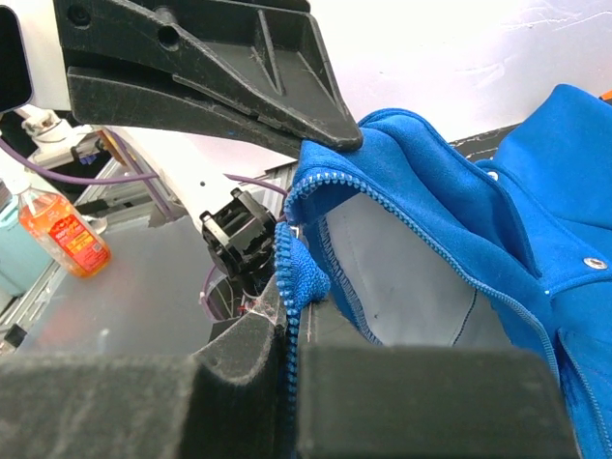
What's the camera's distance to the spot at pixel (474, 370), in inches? 1.3
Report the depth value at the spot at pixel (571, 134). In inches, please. 17.4
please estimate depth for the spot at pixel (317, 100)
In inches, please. 6.4
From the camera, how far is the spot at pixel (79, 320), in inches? 27.5
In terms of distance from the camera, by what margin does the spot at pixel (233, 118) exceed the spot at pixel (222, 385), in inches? 4.8
